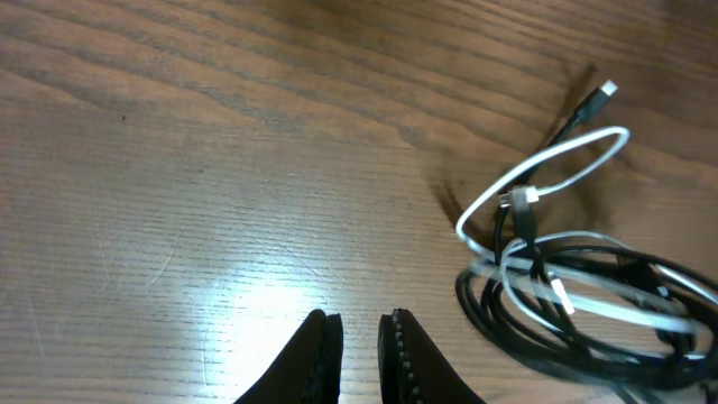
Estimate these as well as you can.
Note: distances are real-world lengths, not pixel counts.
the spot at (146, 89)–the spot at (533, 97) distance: 0.230 m
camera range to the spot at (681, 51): 0.254 m
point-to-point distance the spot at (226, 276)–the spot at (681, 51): 0.344 m
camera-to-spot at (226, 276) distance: 0.220 m
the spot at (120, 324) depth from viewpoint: 0.213 m
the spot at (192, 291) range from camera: 0.217 m
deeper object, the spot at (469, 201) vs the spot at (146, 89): The spot at (469, 201)
